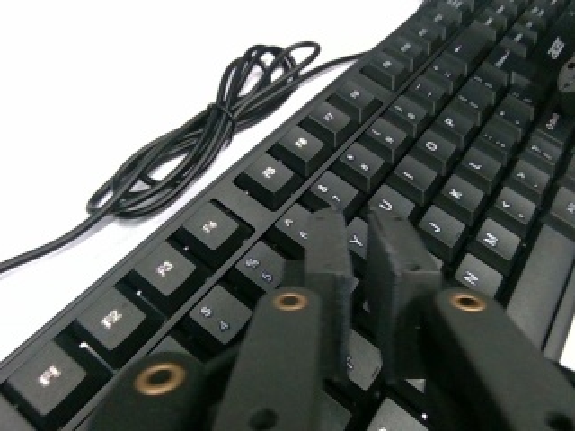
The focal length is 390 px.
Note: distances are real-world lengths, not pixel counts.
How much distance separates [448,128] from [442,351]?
0.124 metres

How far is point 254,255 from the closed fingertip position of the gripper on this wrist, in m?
0.032

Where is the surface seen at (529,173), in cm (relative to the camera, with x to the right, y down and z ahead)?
(10.0, -1.8, 15.3)

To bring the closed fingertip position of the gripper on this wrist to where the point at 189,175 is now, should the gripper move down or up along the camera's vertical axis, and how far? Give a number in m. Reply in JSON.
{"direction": "up", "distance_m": 0.023}

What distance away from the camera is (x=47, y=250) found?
0.135 meters

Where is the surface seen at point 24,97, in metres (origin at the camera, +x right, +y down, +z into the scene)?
(-0.117, -0.053, 0.184)

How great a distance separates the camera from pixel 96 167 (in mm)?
165

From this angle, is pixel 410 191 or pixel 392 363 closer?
pixel 392 363

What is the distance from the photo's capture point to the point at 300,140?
15.0 cm

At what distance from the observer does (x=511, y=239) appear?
0.135 meters

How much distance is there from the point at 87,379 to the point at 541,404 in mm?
103

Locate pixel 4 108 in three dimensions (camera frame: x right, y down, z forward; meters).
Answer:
(-0.122, -0.047, 0.179)

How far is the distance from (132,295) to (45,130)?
0.330 ft

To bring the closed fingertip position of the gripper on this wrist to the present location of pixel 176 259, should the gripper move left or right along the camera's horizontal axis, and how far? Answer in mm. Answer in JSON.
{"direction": "left", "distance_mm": 52}

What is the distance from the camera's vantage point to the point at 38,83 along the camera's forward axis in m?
0.189

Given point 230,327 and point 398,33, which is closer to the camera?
point 230,327

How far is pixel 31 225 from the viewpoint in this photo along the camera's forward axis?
0.490 ft

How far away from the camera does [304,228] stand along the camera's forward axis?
0.428ft

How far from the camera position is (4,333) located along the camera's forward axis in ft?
0.422

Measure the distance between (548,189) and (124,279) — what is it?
0.165 metres

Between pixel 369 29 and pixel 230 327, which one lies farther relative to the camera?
pixel 369 29

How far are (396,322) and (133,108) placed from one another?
0.158 meters

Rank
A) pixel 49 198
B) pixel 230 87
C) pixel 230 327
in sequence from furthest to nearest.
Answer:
1. pixel 230 87
2. pixel 49 198
3. pixel 230 327

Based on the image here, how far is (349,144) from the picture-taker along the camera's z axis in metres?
0.156

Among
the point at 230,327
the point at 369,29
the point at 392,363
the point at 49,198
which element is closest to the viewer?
the point at 392,363

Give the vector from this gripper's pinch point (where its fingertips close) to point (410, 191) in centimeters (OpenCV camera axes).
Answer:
(2.8, -1.7, 3.3)

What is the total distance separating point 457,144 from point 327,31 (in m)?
0.112
